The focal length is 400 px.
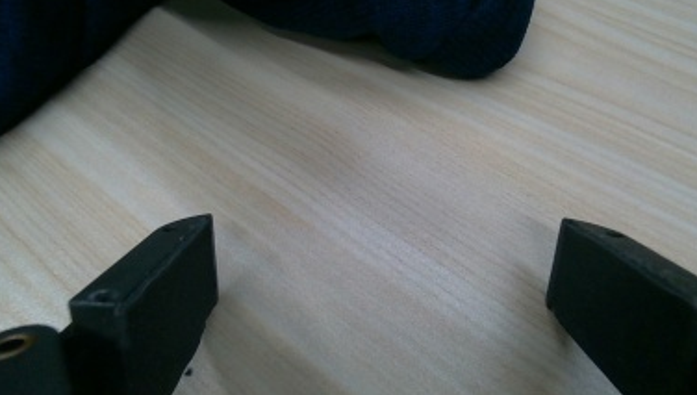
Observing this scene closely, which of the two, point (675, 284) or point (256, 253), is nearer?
point (675, 284)

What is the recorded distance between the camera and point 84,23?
136 millimetres

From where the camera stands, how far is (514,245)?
0.111 m

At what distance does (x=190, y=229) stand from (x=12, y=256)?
68 mm

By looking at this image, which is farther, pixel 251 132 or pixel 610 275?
pixel 251 132

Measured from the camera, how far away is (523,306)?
0.103 meters

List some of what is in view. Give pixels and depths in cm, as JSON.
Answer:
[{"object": "cloth", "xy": [395, 12], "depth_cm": 13.1}]

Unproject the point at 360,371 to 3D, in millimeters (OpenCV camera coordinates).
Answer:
(3, 41, 95)

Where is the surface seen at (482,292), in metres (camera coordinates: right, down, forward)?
(0.035, 0.025, 0.104)

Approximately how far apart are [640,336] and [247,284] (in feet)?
0.274

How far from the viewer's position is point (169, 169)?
0.121m

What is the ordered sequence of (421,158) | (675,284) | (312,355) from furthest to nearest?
(421,158) > (312,355) > (675,284)

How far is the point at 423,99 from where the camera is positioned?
136 millimetres

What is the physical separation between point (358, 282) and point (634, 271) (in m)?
0.060

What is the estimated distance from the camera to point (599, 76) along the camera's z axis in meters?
0.141

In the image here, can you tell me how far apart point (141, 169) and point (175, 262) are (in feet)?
0.212

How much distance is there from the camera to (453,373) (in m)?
0.095

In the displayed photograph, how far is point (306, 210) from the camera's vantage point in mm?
115
